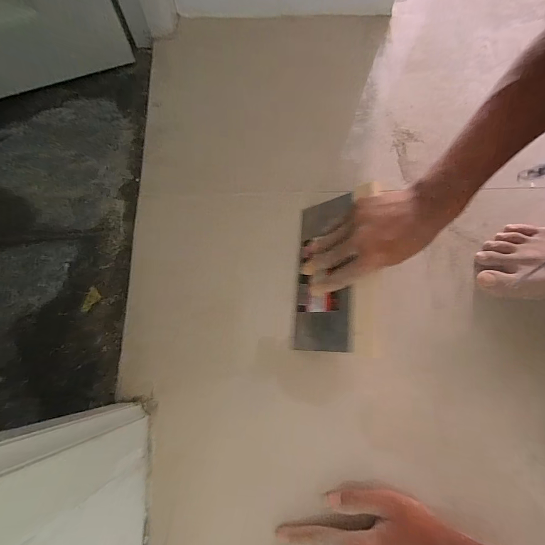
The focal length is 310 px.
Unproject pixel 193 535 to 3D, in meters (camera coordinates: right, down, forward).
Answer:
(-0.119, 0.399, 0.467)

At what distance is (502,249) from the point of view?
42.2 centimetres

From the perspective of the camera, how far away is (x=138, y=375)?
0.58 m

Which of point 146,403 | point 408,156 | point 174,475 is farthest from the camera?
point 174,475

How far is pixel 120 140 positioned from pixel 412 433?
0.78 m

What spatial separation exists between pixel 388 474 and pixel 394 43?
31.02 inches

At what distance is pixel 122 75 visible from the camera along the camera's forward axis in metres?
0.54

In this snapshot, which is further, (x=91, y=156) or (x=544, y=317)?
(x=91, y=156)

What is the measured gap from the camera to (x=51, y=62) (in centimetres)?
50.2

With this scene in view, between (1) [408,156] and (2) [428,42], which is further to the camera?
(2) [428,42]

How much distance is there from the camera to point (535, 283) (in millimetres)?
391

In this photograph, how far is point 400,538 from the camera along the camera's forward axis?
1.000 feet

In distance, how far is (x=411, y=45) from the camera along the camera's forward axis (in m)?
0.55

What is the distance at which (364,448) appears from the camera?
617 mm

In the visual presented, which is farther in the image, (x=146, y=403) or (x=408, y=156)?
(x=408, y=156)

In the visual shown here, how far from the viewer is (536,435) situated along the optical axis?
0.37 metres

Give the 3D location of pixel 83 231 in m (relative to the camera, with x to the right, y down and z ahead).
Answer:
(-0.283, -0.061, 0.460)

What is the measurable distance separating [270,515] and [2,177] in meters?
0.71

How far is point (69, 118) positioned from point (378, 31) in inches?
22.30

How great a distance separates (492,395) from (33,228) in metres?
0.68

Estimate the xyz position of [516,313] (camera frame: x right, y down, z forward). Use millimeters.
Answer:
(312, 52, 394)

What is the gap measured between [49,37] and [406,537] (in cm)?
80.2

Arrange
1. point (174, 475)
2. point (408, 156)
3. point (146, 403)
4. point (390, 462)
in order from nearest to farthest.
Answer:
point (146, 403) → point (408, 156) → point (174, 475) → point (390, 462)
